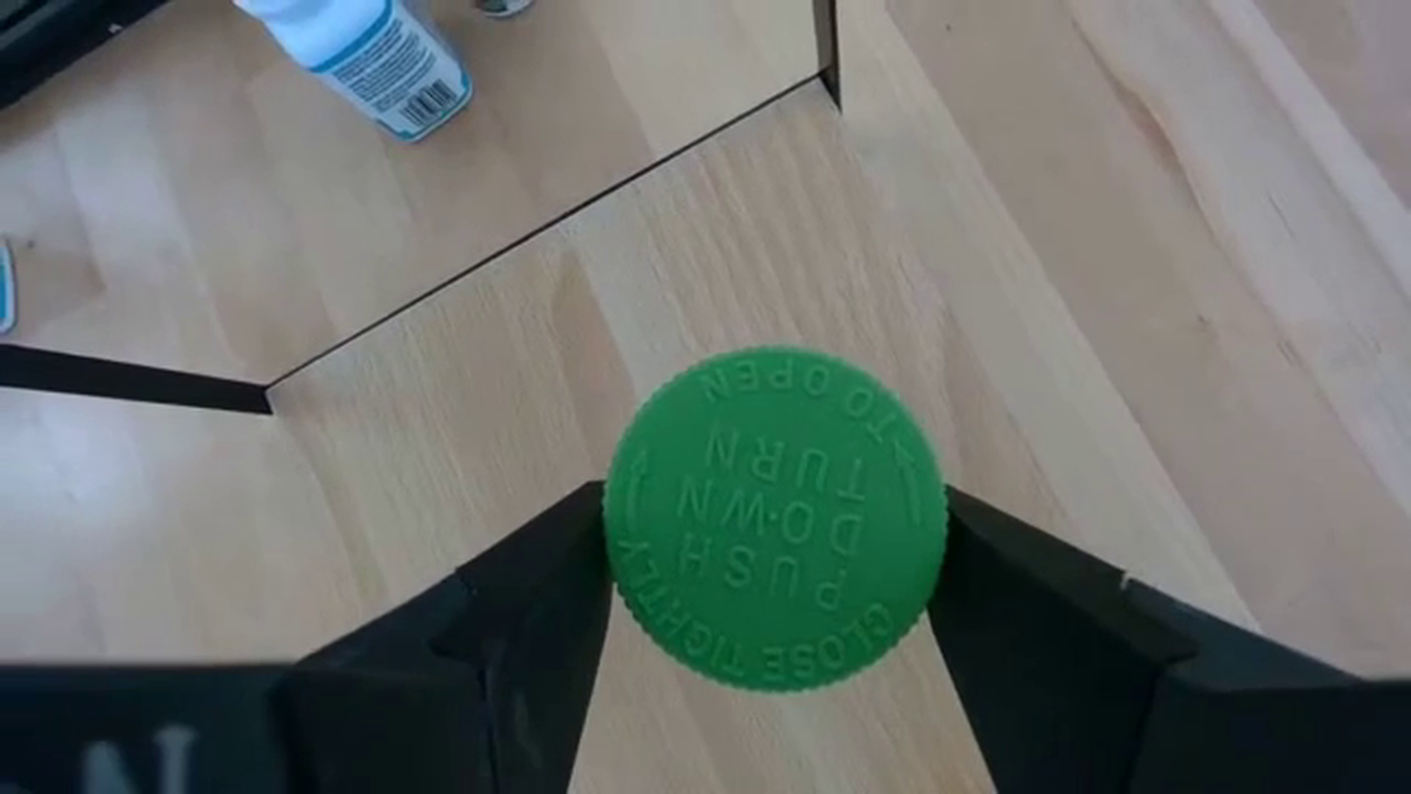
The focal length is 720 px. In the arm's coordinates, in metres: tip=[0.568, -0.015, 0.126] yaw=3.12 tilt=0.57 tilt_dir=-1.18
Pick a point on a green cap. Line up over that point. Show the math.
Green cap: at (777, 506)
Going straight down, the gripper lands at: (776, 517)
Error right in the image: about 0.004 m
Error up in the image: about 0.001 m
Image right, in the arm's axes = (cos(yaw), sin(yaw)) = (cos(3.12), sin(3.12)) = (-1.000, 0.022)
Image up, in the arm's axes = (-sin(yaw), cos(yaw)) = (-0.022, -1.000)
Move = error right * image right + error up * image up = 0.004 * (-1.000, 0.022) + 0.001 * (-0.022, -1.000) = (-0.004, -0.001) m
Goal = tip + move = (0.568, -0.015) + (-0.004, -0.001) = (0.564, -0.016) m
Distance to move = sqrt((-0.004)^2 + (-0.001)^2) = 0.004 m
Lined up already (within 0.02 m)? 0.004 < 0.02, so yes
